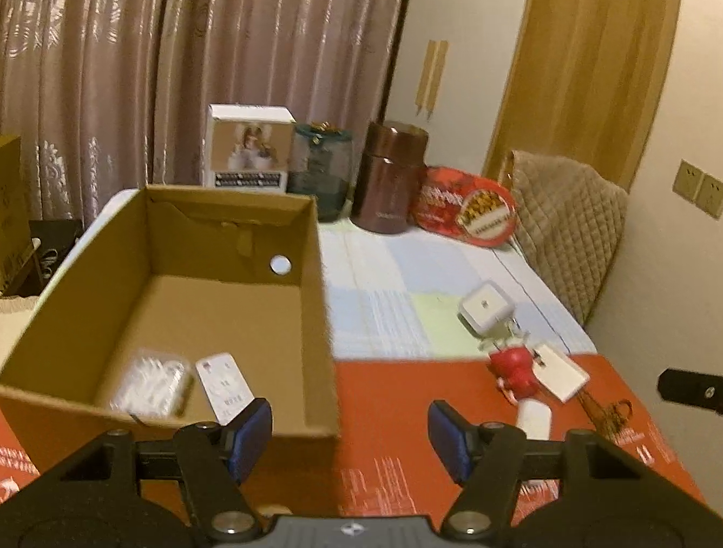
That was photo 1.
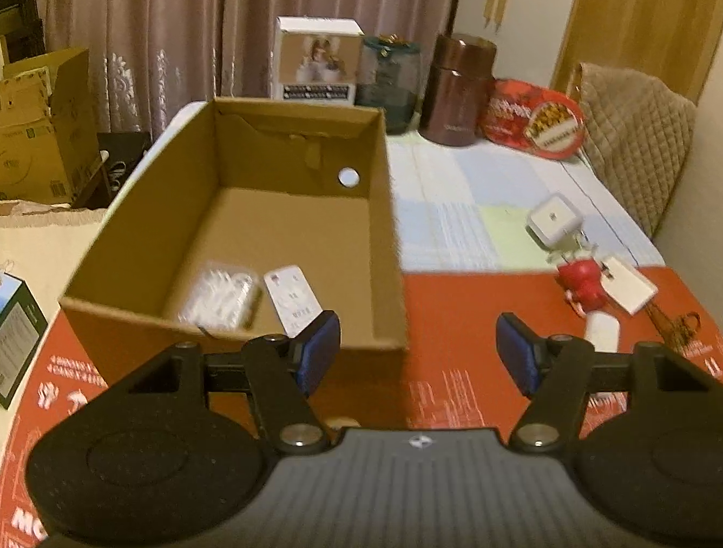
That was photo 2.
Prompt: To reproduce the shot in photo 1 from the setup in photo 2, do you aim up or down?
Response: up

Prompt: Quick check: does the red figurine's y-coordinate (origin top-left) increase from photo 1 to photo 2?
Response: no

